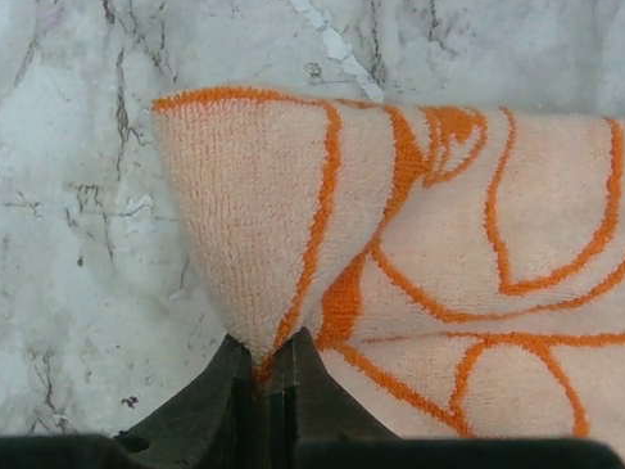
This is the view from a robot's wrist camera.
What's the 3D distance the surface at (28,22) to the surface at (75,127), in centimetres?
About 4.2 cm.
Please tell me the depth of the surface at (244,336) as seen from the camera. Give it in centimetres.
About 13.0 cm from the camera.
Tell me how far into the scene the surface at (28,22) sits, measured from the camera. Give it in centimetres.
It's 20.2 cm away.
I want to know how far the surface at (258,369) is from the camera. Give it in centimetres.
About 11.9 cm from the camera.
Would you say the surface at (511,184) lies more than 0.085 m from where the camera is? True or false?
true
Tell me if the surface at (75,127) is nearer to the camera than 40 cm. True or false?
true
